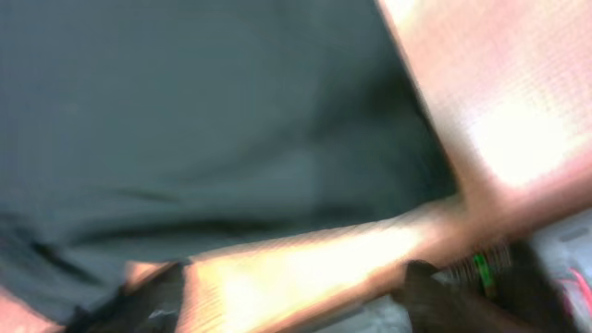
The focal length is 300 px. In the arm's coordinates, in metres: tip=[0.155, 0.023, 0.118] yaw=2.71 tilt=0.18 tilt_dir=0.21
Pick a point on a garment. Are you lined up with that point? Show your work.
Garment: pixel (215, 125)
Spot straight below the gripper: (321, 118)
Offset right in the picture ≈ -0.079 m
Offset up in the picture ≈ -0.011 m
Picture right, in the arm's axes = (cos(yaw), sin(yaw)) = (cos(2.71), sin(2.71)) = (-0.908, 0.418)
Picture up, in the arm's axes = (-sin(yaw), cos(yaw)) = (-0.418, -0.908)
Move = offset right × picture right + offset up × picture up = -0.079 × (-0.908, 0.418) + (-0.011) × (-0.418, -0.908) = (0.076, -0.023) m
Goal = tip + move = (0.155, 0.023) + (0.076, -0.023) = (0.231, 0.000) m
Length of the move = √(0.076² + (-0.023)²) = 0.079 m
Lined up (within 0.02 m)? 0.079 ≥ 0.02, so no
